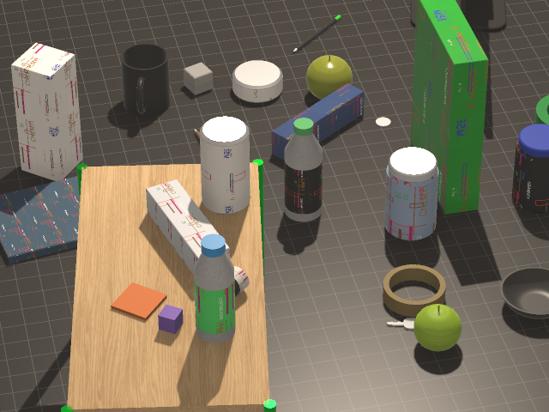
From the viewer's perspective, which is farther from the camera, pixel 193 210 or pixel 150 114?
pixel 150 114

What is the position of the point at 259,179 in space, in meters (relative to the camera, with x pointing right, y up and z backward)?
(-0.021, 0.037, -2.905)

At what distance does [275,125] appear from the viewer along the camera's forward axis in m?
3.431

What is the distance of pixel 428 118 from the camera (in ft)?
10.689

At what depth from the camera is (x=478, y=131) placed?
315.4 cm

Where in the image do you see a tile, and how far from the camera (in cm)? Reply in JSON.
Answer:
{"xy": [139, 301], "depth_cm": 265.3}

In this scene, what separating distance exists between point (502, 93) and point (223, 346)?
1082 millimetres

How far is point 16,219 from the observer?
126.57 inches

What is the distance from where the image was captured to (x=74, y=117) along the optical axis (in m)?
3.291

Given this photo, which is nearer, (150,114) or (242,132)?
(242,132)

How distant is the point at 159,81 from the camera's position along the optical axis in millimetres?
3421

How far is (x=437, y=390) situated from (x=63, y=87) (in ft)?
2.562

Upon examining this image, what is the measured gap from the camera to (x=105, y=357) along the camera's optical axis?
2.576m

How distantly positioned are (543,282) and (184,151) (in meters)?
0.653

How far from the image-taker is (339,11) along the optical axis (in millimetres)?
3707

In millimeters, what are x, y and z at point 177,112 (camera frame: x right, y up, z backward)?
(-162, 158, -3464)

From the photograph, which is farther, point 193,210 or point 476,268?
point 476,268

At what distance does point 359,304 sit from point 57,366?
1.506 ft
